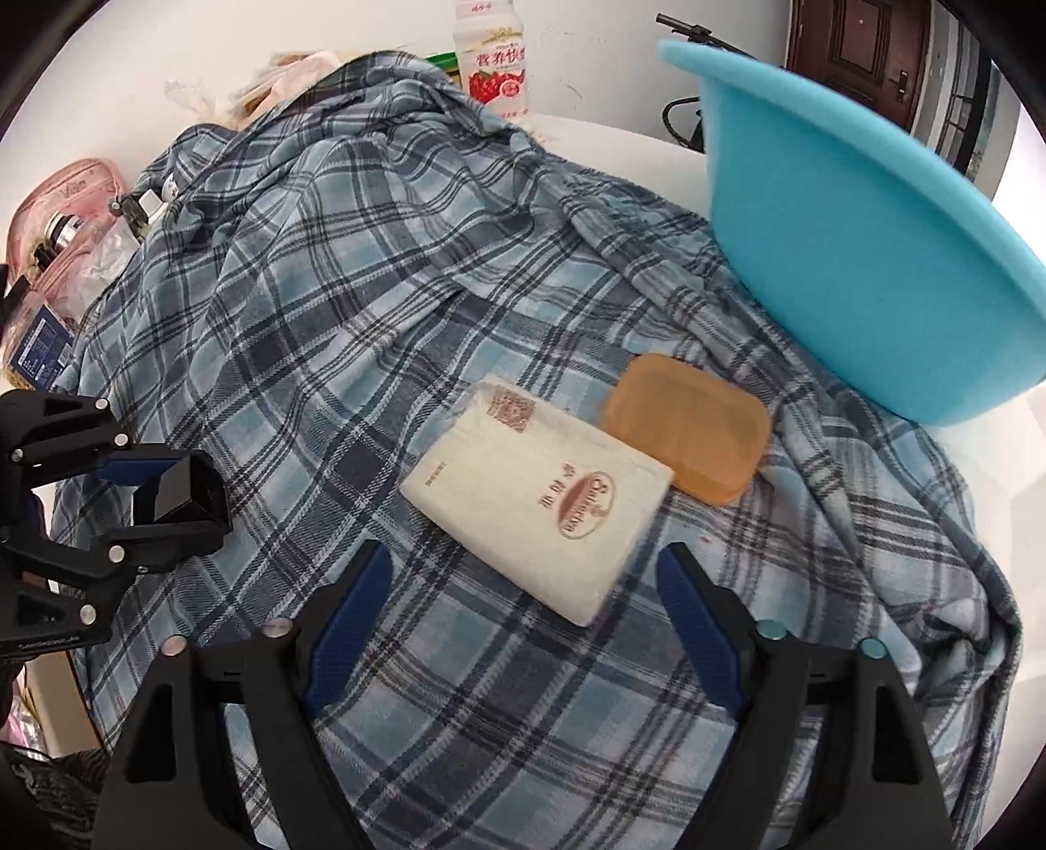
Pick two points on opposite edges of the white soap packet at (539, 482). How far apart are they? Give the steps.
Actual size: about 5.5 cm
Opposite edges: (489, 564), (578, 419)
Size in the image = sqrt((578 - 489)^2 + (564 - 419)^2) = 170 px
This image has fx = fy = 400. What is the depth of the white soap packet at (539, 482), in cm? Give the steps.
Distance from the camera = focal length * actual size / size in the image = 400 * 5.5 / 170 = 12.9 cm
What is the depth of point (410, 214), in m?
0.216
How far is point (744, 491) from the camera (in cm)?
13.7
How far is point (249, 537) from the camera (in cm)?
14.6
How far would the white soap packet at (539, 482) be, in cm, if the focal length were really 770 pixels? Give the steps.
Distance from the camera = focal length * actual size / size in the image = 770 * 5.5 / 170 = 24.9 cm
